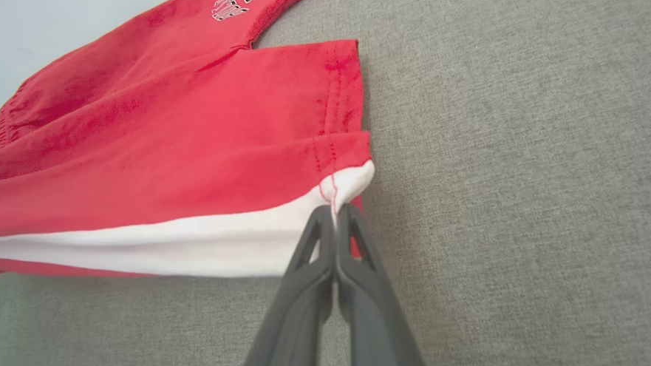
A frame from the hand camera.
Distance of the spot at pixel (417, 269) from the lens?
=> Somewhere near 5.5in.
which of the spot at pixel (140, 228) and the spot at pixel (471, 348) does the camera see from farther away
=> I think the spot at pixel (140, 228).
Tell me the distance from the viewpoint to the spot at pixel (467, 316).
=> Looks like 4.9in.
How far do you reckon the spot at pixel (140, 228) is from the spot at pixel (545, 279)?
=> About 6.7in.
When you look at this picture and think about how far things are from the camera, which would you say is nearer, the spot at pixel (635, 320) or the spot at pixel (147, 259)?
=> the spot at pixel (635, 320)
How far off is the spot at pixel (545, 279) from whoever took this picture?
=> Somewhere near 4.7in.
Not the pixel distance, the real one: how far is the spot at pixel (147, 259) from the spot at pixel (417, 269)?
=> roughly 4.8in
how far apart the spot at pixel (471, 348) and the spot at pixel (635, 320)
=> They're about 2.0in apart.
